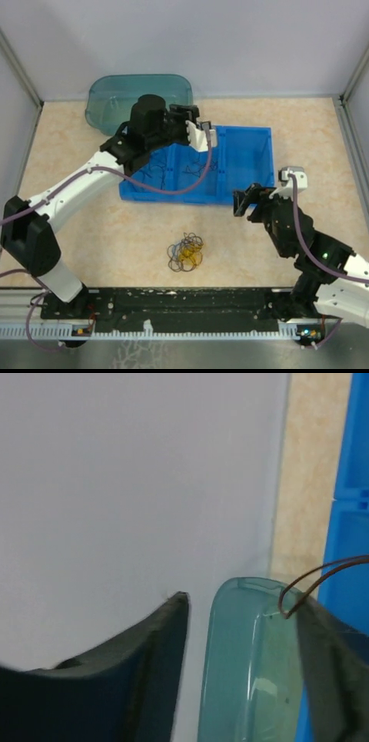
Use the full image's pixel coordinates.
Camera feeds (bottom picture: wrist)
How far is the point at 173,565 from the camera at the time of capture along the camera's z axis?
0.531m

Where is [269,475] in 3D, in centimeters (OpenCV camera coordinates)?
(15.2, -14.7, 57.8)

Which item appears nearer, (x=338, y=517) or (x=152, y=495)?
(x=338, y=517)

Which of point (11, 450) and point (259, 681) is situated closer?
point (11, 450)

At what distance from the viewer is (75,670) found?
0.225 ft

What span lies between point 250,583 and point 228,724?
27.6 cm

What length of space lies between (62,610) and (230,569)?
0.871ft

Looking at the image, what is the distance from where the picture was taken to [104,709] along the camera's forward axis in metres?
0.065

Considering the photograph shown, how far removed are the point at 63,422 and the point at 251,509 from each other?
1.019 feet

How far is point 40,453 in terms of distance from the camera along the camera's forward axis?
45.0 cm

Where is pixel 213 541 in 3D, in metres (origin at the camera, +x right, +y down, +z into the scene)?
(0.051, -0.028, 0.555)

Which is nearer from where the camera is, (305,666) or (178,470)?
(305,666)

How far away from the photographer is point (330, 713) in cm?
8.6

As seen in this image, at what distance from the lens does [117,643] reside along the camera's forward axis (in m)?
0.096

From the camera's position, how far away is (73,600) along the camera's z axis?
479mm

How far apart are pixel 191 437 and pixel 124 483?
12.9 cm

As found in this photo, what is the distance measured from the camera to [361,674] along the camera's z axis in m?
0.066
